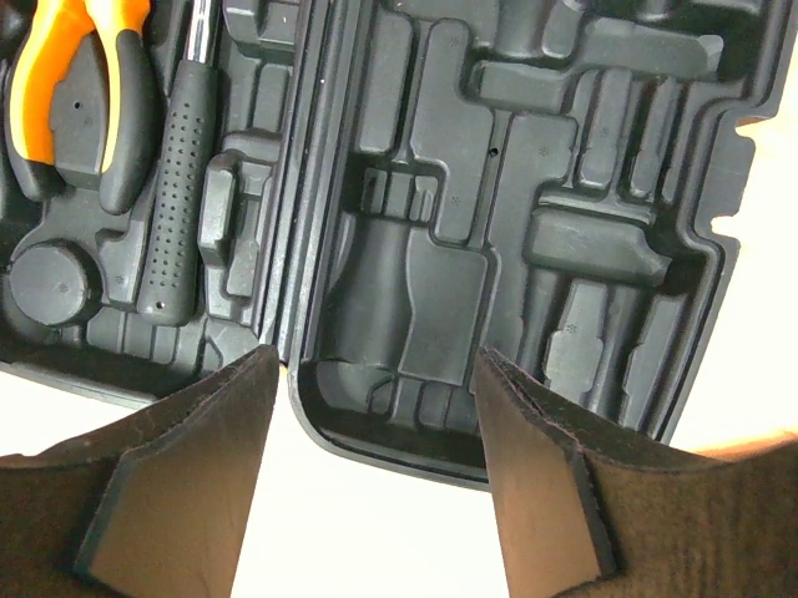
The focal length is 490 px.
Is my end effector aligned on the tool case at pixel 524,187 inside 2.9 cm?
no

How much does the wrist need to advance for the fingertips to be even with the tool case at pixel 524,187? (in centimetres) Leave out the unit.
6.1

